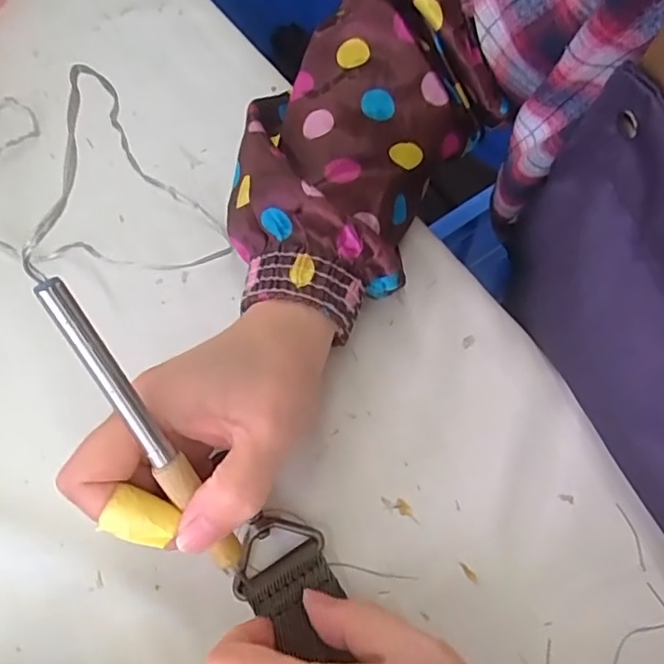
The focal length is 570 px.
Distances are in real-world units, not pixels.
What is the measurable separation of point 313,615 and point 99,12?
0.45 metres

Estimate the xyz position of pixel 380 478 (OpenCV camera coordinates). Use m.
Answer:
(0.023, 0.068, 0.266)

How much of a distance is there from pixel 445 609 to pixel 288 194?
19.0 cm

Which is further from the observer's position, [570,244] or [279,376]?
[570,244]

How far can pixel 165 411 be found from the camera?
20.6cm

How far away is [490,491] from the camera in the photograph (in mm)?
258

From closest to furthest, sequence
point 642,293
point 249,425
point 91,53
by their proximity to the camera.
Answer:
point 249,425 < point 642,293 < point 91,53

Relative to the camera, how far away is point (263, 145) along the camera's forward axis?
27.7cm

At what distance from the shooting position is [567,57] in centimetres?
24.7

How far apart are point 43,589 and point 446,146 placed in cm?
28.6

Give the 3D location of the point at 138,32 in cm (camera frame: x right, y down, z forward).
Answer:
(-14.4, -22.4, 43.1)

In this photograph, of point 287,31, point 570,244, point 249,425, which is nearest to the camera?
point 249,425

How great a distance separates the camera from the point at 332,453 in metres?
0.27

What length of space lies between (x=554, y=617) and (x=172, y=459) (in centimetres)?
16.6

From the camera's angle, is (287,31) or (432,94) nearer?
(432,94)

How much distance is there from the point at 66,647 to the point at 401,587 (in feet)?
0.47

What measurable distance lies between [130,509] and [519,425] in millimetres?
173

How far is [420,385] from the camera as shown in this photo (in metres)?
0.28

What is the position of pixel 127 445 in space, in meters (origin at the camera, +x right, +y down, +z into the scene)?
(-0.072, 0.040, 0.203)

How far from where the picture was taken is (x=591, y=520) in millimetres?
247

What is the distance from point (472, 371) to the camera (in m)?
0.28

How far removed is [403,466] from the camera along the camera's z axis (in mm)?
268
